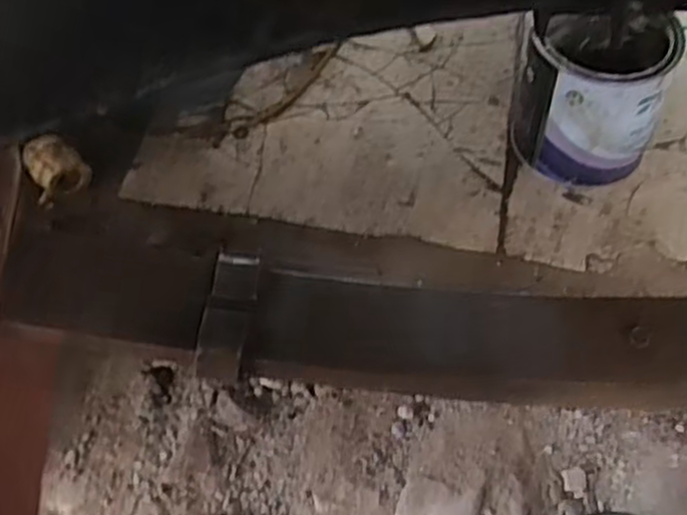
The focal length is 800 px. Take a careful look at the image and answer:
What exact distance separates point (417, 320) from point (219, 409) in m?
0.278

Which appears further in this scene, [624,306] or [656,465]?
[656,465]

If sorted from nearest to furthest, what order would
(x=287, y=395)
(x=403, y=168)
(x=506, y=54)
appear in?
(x=287, y=395) → (x=403, y=168) → (x=506, y=54)

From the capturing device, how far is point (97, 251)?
2.714ft

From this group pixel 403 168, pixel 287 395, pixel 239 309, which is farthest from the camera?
pixel 403 168

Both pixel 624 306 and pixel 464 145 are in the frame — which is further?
pixel 464 145

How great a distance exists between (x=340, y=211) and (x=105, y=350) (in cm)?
26.6

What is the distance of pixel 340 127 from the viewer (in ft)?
2.962

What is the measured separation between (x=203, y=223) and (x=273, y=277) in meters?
0.344

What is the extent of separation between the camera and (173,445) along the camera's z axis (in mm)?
697

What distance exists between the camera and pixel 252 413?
0.717 metres

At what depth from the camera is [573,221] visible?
0.823m

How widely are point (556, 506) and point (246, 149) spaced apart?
49.2cm

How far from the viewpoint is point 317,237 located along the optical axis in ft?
2.689

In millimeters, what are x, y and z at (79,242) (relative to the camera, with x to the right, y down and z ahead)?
(-264, -14, 830)

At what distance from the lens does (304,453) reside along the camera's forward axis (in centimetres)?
69.5

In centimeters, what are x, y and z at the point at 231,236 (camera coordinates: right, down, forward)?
(-11.2, -2.1, 81.9)

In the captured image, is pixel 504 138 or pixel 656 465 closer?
pixel 656 465

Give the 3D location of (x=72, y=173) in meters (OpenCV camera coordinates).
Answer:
(-0.272, -0.084, 0.836)

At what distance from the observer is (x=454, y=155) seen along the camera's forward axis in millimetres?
876

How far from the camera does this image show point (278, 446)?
2.300ft

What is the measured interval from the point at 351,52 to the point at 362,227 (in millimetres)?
265

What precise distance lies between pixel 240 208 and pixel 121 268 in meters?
0.132
